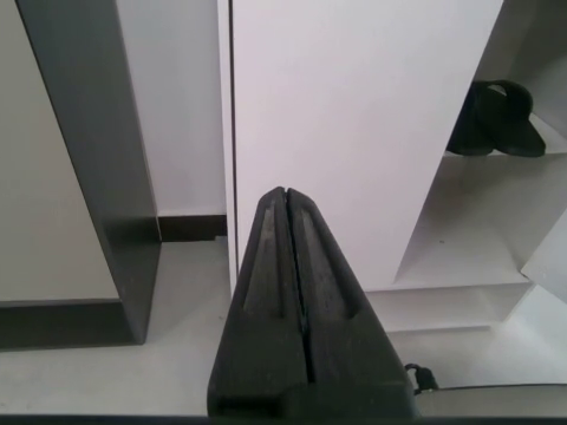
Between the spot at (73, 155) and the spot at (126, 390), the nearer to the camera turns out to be the spot at (73, 155).
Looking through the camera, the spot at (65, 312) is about 0.718 metres away.
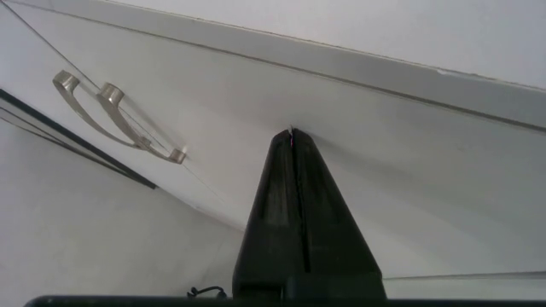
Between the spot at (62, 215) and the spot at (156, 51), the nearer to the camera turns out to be the spot at (156, 51).
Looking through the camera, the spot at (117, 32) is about 0.154 metres away.
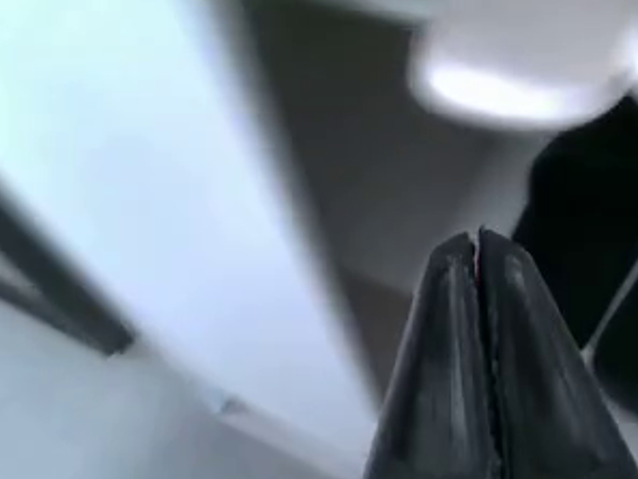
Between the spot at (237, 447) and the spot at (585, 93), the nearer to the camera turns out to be the spot at (585, 93).
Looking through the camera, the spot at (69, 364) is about 1.073 metres away.
